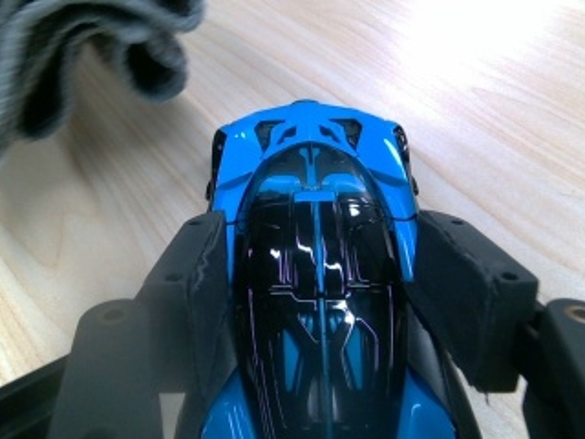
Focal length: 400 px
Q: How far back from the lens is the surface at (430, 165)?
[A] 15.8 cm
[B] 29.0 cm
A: [A] 15.8 cm
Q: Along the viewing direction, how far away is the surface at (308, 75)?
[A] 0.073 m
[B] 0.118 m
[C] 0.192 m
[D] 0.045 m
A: [C] 0.192 m
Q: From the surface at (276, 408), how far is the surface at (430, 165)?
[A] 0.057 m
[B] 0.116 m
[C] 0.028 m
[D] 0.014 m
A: [B] 0.116 m
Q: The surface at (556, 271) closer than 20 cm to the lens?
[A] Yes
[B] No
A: [A] Yes
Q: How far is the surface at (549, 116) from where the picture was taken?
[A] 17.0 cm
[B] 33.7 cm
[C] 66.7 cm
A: [A] 17.0 cm
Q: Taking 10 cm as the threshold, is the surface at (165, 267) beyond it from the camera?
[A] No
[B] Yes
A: [A] No
